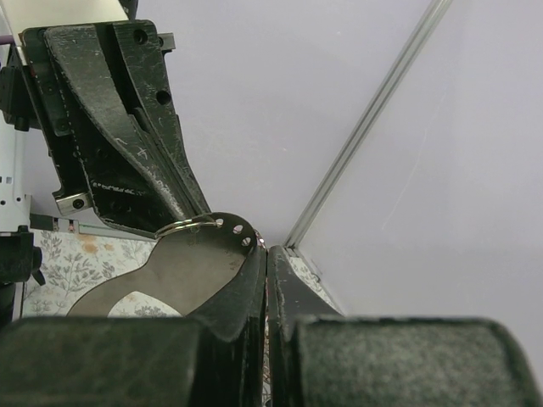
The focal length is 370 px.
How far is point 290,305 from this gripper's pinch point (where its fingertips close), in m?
0.065

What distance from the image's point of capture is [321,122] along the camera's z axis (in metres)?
0.964

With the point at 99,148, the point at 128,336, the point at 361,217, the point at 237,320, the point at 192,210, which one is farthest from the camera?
the point at 361,217

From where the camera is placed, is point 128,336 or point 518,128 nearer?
point 128,336

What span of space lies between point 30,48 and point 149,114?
2.34 inches

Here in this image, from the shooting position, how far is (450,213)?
795mm

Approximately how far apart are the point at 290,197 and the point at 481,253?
0.514 metres

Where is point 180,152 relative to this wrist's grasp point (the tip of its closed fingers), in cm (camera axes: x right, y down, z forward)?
(-4.2, -4.5, 2.8)

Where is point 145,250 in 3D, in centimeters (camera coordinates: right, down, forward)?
(-27.4, 10.2, 79.4)

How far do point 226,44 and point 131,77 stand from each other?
634mm

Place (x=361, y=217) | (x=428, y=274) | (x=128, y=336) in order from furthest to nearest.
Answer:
(x=361, y=217), (x=428, y=274), (x=128, y=336)

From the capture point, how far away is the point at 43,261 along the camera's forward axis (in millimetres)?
639

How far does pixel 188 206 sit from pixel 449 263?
0.751 m

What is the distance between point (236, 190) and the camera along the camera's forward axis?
977 millimetres

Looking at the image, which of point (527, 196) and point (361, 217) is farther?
point (361, 217)

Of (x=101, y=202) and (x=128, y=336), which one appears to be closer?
(x=128, y=336)

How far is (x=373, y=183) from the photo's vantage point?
38.26 inches

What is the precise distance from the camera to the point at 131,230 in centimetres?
19.8

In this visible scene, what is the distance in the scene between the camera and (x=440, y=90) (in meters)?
0.856

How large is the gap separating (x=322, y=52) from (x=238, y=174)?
0.355 meters

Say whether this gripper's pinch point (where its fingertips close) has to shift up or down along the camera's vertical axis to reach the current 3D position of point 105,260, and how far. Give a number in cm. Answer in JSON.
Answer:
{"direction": "down", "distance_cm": 9.2}

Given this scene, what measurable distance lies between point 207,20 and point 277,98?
0.236 meters

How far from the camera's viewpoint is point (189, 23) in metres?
0.703

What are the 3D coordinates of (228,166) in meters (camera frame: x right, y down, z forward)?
(-0.108, -0.093, 0.925)

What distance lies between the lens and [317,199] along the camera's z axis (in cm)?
109.9

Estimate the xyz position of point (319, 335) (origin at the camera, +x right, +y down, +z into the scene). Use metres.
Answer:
(0.004, 0.012, 0.033)

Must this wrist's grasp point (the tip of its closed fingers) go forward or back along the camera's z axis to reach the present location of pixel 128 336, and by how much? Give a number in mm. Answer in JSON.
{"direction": "back", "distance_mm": 116}
